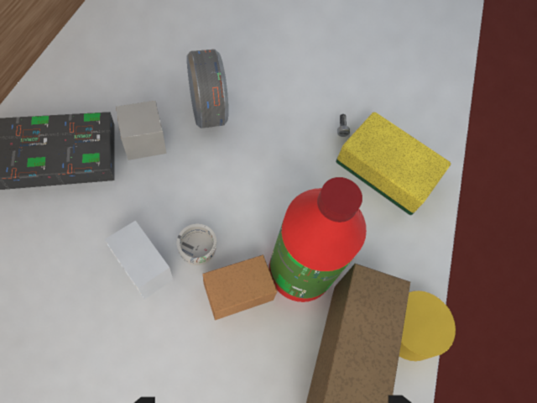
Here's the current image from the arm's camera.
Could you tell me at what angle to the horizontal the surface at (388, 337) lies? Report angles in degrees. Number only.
0

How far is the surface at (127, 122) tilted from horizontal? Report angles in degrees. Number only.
0

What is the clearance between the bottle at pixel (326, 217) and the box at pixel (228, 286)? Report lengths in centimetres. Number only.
0.5

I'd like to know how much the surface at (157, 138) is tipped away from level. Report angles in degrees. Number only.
90

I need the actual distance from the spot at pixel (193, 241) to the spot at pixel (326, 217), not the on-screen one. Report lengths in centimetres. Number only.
18.7

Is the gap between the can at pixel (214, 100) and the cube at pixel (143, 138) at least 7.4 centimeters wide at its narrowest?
nope

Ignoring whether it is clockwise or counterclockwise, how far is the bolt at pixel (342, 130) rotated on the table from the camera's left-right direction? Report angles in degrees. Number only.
88

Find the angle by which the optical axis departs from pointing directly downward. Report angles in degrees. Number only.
28

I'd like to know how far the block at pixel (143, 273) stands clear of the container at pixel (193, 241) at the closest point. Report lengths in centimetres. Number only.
1.8

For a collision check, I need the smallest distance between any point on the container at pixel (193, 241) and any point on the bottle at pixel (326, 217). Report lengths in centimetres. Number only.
5.6

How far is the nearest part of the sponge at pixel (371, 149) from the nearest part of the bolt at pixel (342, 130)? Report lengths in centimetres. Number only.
0.8

